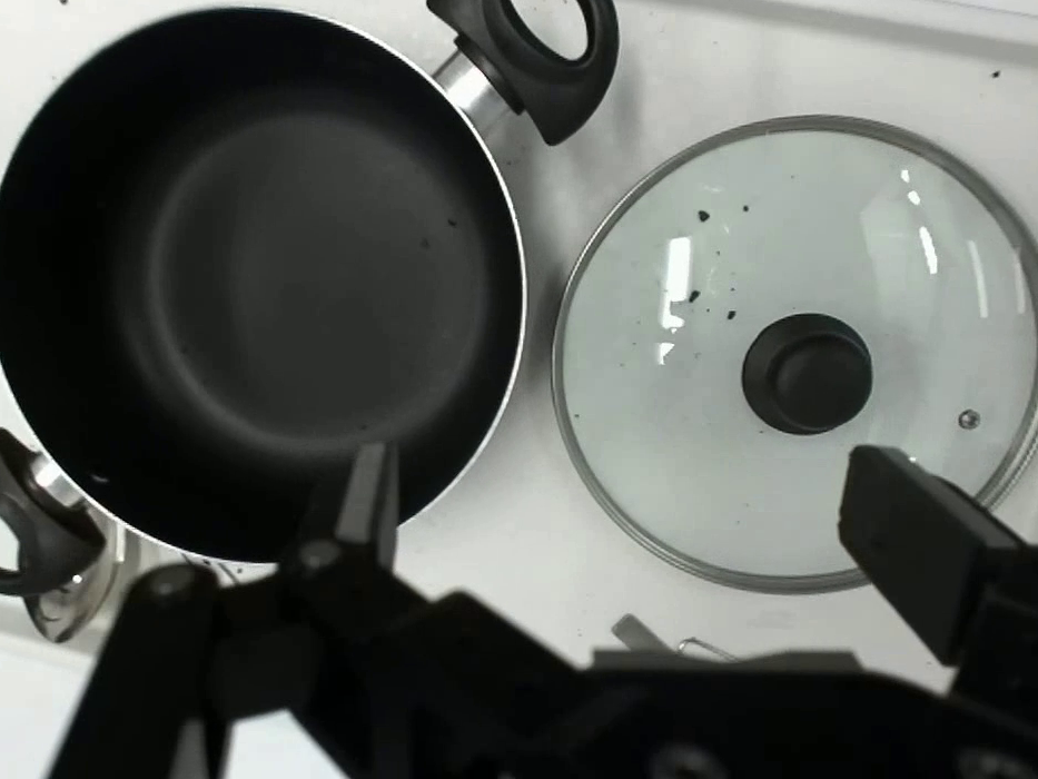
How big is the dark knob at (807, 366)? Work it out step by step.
Real size: about 6.2 cm
Edges: (807, 314), (807, 434)
Apparent size = 434 - 314 = 120 px
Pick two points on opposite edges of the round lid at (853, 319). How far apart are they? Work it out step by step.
Real size: about 25.6 cm
Edges: (583, 477), (1021, 221)
Apparent size = sqrt((1021 - 583)^2 + (477 - 221)^2) = 507 px
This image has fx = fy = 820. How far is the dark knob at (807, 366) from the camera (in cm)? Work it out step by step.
Distance from the camera = focal length * real size / apparent size = 820 * 6.2 / 120 = 42.4 cm
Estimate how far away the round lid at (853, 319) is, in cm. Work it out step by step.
Distance from the camera = focal length * real size / apparent size = 820 * 25.6 / 507 = 41.4 cm
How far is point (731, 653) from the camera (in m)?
0.472
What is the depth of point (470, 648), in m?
0.092
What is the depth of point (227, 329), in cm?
47.5
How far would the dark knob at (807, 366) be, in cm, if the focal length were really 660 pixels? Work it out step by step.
Distance from the camera = focal length * real size / apparent size = 660 * 6.2 / 120 = 34.1 cm
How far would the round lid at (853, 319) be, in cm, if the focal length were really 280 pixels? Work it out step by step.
Distance from the camera = focal length * real size / apparent size = 280 * 25.6 / 507 = 14.1 cm
